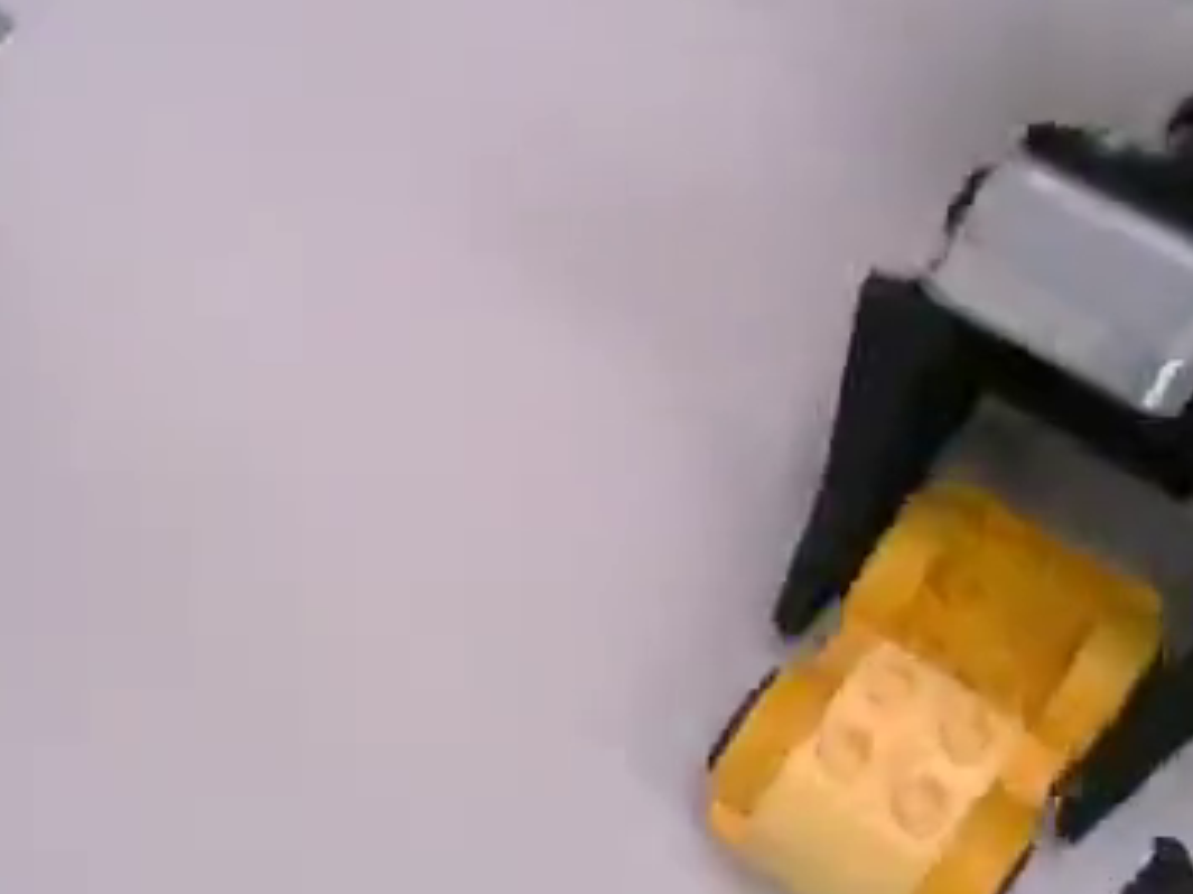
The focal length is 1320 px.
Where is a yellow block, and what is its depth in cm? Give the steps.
Location: (885, 778)
Edges: (823, 646), (1046, 795)
Span in the image = sqrt((1046 - 823)^2 + (795 - 646)^2) = 268 px
Real span: about 4.9 cm
Distance = focal length * real span / span in the image = 1320 * 4.9 / 268 = 24.1 cm
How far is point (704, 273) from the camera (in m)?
0.34
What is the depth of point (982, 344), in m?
0.26
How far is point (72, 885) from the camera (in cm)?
29.4
